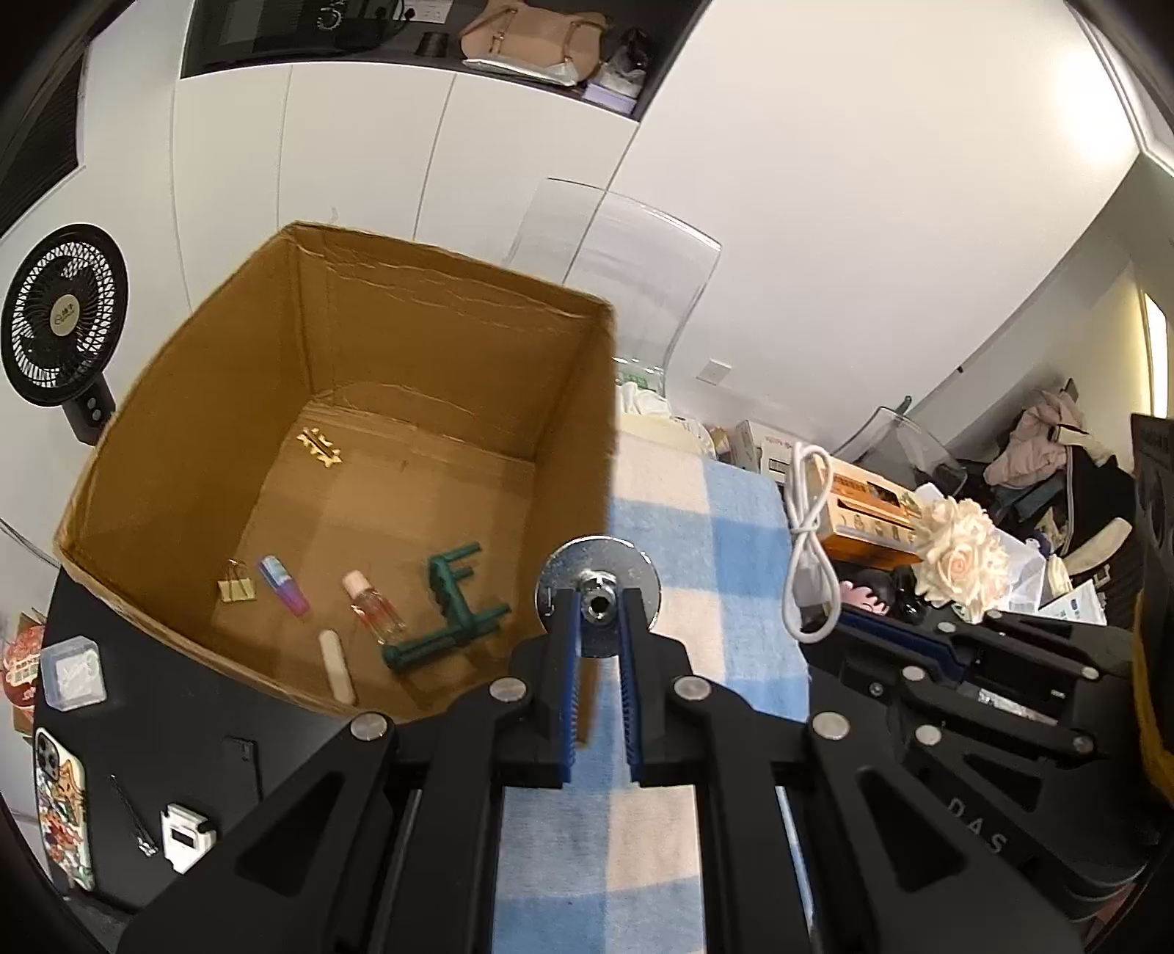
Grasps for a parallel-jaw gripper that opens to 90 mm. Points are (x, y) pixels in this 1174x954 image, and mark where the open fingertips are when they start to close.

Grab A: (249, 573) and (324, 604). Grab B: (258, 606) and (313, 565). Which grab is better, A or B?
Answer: B

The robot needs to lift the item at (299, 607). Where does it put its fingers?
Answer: [[269, 602], [304, 572]]

